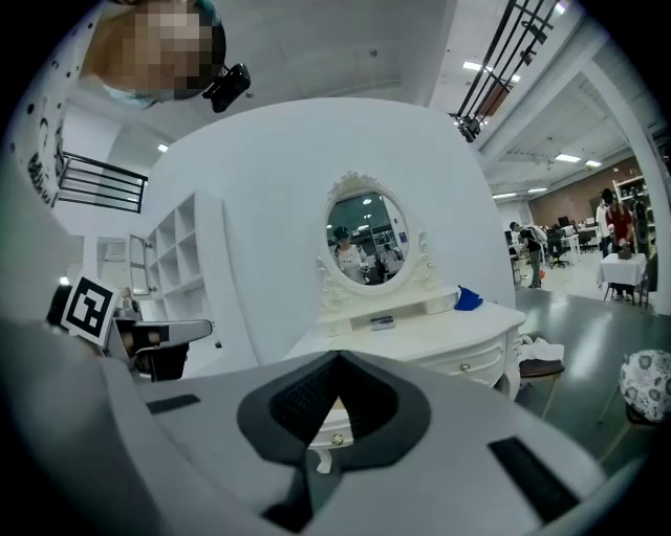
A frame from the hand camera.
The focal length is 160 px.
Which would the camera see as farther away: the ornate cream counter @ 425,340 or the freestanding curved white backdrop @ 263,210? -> The freestanding curved white backdrop, it's more distant.
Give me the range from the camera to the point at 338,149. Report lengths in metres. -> Maybe 0.865 meters.
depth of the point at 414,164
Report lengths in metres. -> Roughly 0.785 meters.
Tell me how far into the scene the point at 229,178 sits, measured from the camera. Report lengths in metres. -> Somewhere near 1.039 meters.
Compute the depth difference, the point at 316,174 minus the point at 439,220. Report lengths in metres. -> 0.124 meters farther.
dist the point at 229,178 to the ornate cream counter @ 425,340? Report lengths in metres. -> ~1.666 meters
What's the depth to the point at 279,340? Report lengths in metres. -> The camera is 0.990 meters from the point at 279,340.
